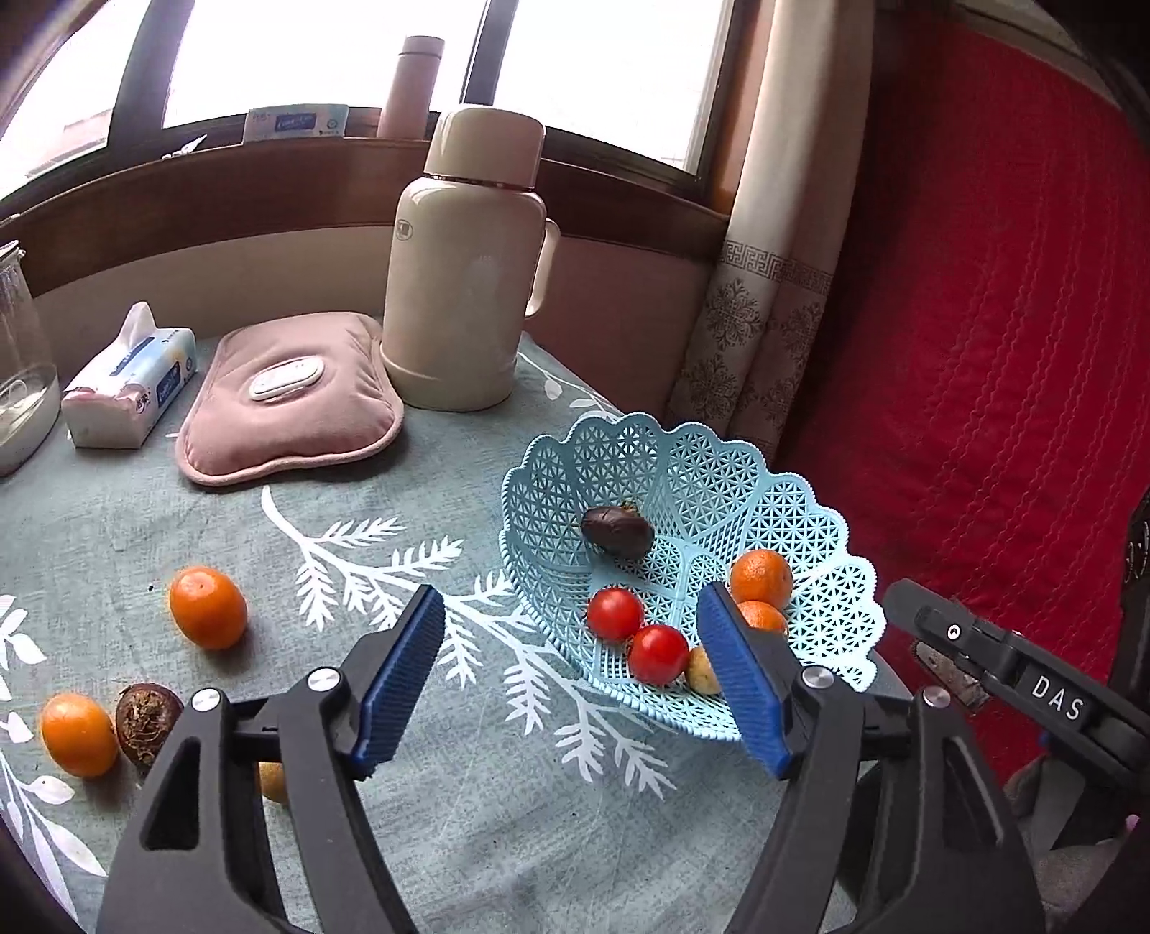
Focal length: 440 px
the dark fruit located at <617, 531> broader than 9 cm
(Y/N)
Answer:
N.
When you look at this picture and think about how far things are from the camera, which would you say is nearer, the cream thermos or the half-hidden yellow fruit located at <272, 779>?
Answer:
The half-hidden yellow fruit.
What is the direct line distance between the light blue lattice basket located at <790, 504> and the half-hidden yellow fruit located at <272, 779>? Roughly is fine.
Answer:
Around 32 cm.
